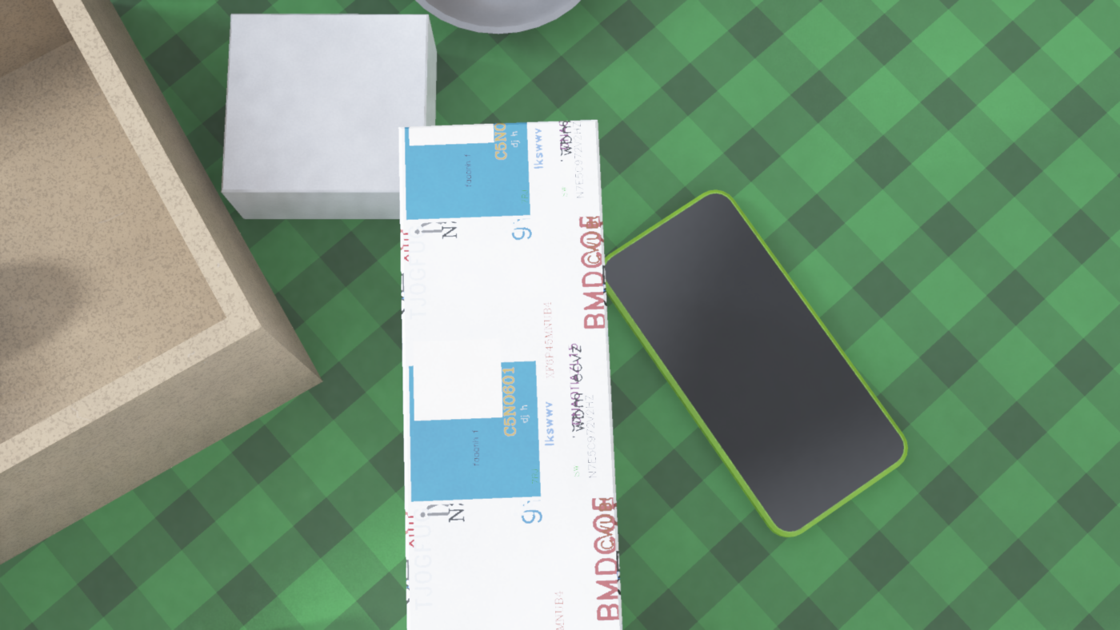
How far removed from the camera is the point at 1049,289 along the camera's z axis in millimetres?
575

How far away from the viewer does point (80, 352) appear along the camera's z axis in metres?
0.565

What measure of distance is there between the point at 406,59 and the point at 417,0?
0.041 meters

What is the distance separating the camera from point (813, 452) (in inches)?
21.73

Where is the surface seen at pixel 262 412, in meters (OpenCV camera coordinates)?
(-0.124, 0.041, 0.557)

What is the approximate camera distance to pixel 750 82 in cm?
59.3

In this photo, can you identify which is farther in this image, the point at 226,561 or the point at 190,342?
the point at 226,561

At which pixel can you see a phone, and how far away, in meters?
(753,363), 0.559 meters

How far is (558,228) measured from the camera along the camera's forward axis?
0.374 metres

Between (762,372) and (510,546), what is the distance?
0.748 feet

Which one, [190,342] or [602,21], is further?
[602,21]

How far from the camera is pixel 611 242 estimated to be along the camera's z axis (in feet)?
1.898

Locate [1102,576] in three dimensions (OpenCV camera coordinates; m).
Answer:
(0.224, 0.108, 0.550)

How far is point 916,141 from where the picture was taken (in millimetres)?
588

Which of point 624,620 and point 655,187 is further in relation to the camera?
point 655,187

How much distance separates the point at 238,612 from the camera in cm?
54.6

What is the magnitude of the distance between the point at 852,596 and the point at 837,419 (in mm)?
73

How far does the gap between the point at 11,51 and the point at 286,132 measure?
135 mm
